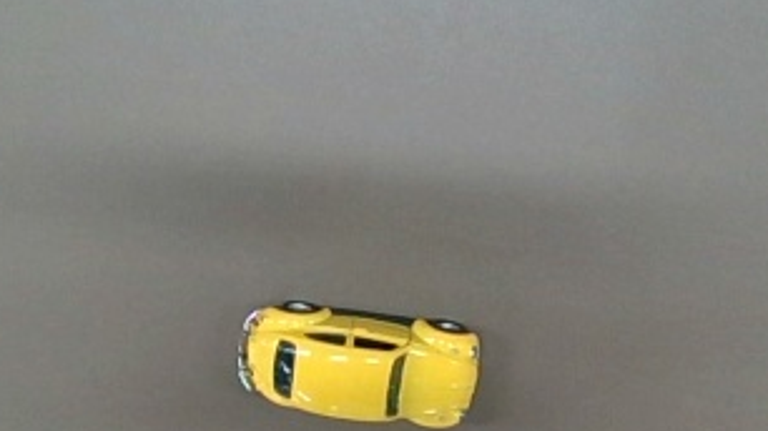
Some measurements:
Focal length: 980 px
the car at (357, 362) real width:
5 centimetres
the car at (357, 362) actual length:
11 centimetres
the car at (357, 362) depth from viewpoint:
42 centimetres
